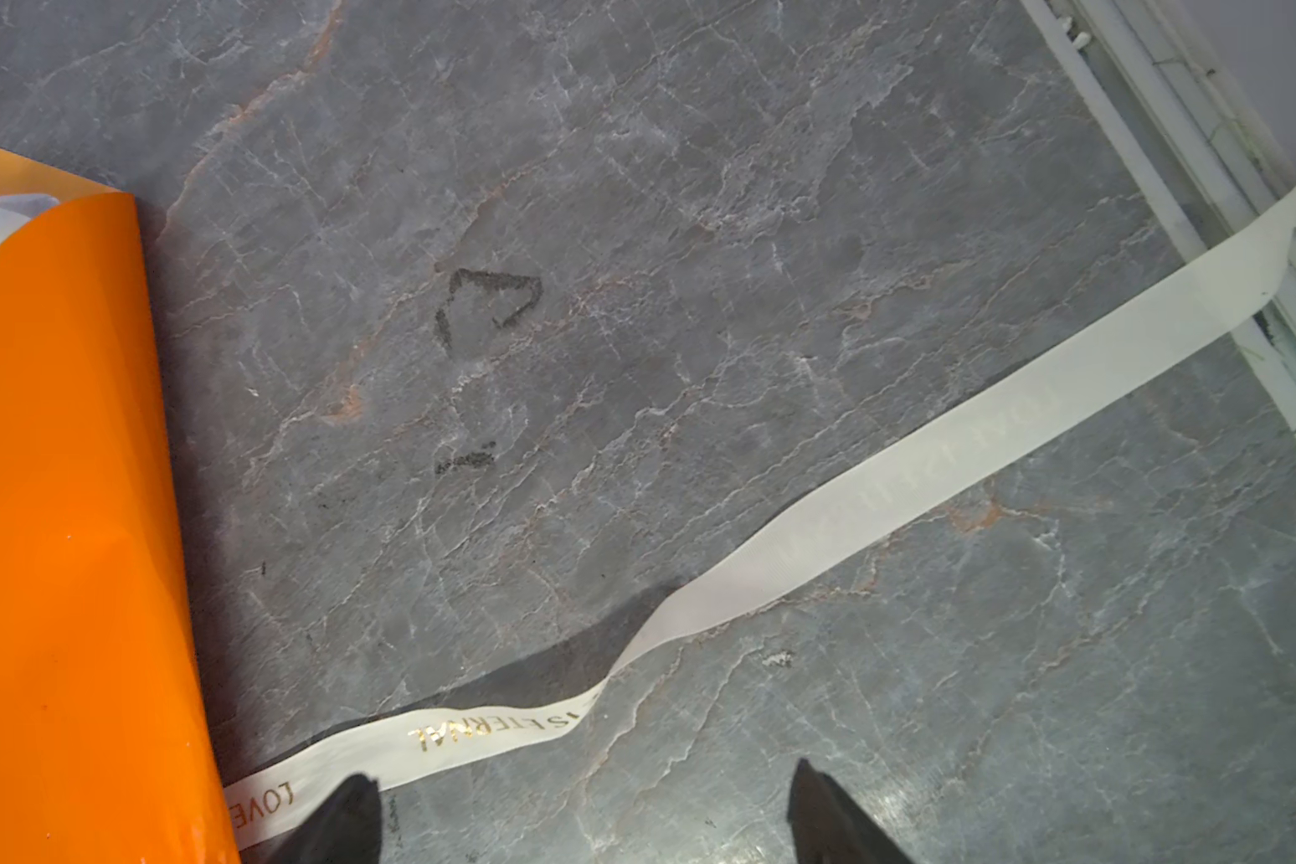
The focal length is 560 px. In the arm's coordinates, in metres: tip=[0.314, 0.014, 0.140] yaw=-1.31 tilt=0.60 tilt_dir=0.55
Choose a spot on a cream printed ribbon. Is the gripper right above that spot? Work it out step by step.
Cream printed ribbon: pixel (1009, 420)
Where the gripper would land: (642, 659)
Gap right in the image ~ 0.132 m
Gap up in the image ~ 0.082 m
Image right, in the arm's axes = (cos(yaw), sin(yaw)) = (cos(-1.31), sin(-1.31)) = (0.258, -0.966)
Image up, in the arm's axes = (-sin(yaw), cos(yaw)) = (0.966, 0.258)
Move = gap right * image right + gap up * image up = 0.132 * (0.258, -0.966) + 0.082 * (0.966, 0.258) = (0.113, -0.106) m
Goal = tip + move = (0.314, 0.014) + (0.113, -0.106) = (0.427, -0.092) m
Length of the move = sqrt(0.113**2 + (-0.106)**2) = 0.155 m
Lined up (within 0.02 m)? 0.155 >= 0.02, so no
